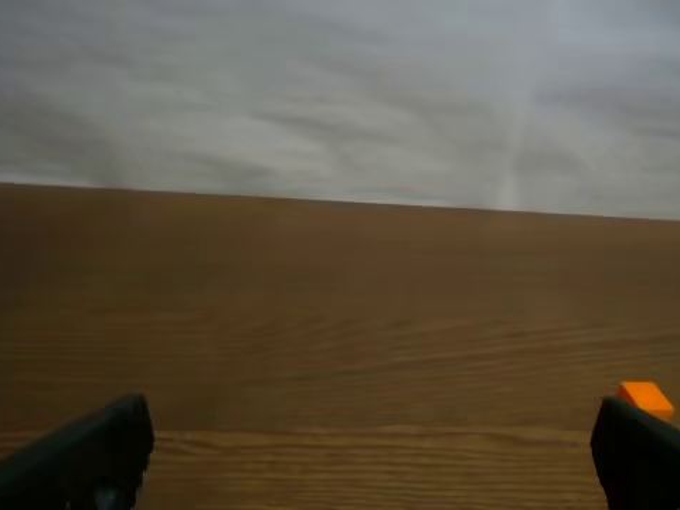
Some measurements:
Give me the depth of the spot at pixel <322, 252>. (Unit: cm)
52 cm
How far off is the spot at pixel <111, 160> from whoever took this picture in cm?
62 cm
Give me the range from the camera to the spot at pixel <312, 418>. (Unit: cm)
32 cm
From this vantage point, how far off is the spot at pixel <108, 197> in cm?
61 cm
Estimate the camera's range to the spot at pixel <350, 199>. (Unit: cm)
65 cm
Distance of the spot at pixel <391, 471> from the lens in cm?
28 cm
distance camera the spot at pixel <201, 480>
(Unit: cm)
27 cm
